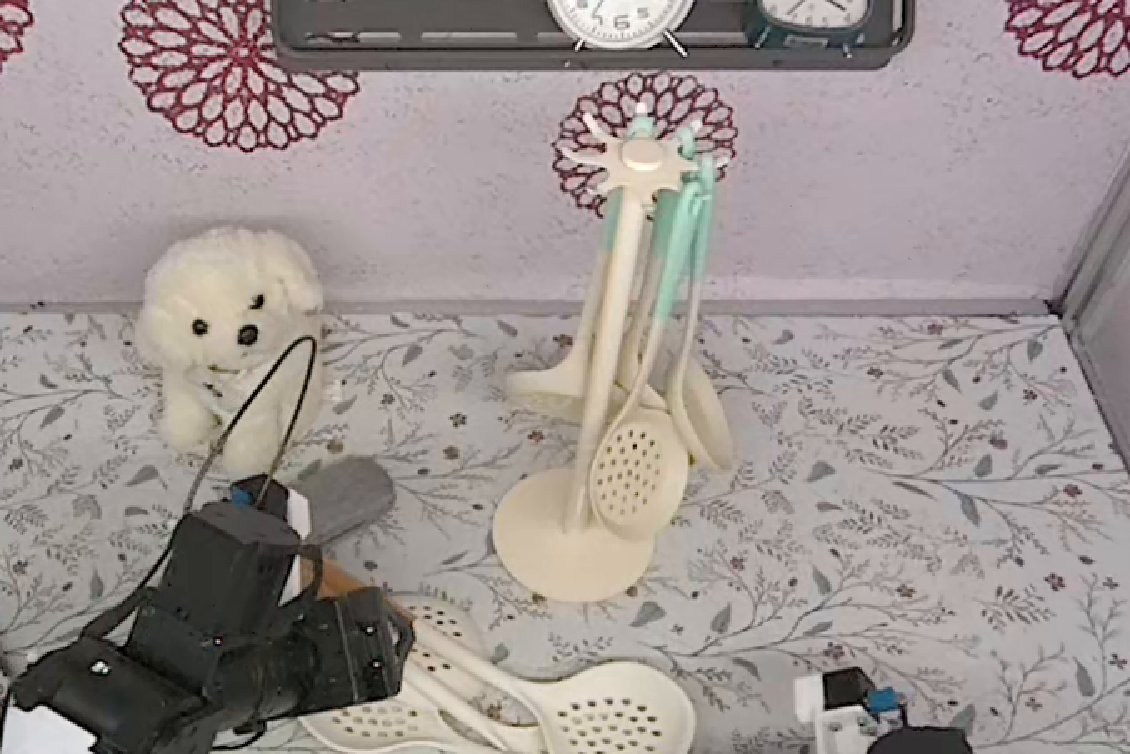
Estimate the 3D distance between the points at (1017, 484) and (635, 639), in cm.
39.3
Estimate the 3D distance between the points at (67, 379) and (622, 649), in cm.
58.2
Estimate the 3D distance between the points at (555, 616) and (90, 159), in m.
0.594
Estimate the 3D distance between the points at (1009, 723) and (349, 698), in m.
0.552
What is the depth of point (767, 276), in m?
1.277
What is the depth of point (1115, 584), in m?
1.041
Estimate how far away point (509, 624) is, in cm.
101.7
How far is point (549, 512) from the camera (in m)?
1.078
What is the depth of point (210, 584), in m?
0.626
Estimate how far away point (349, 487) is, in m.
1.062
